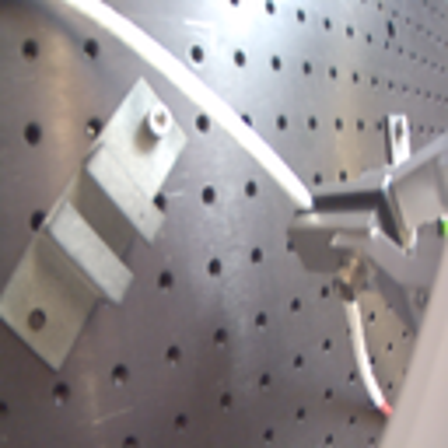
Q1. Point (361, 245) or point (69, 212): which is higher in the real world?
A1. point (361, 245)

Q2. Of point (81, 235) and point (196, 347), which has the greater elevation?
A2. point (81, 235)

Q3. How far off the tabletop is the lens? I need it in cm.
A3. 13.9

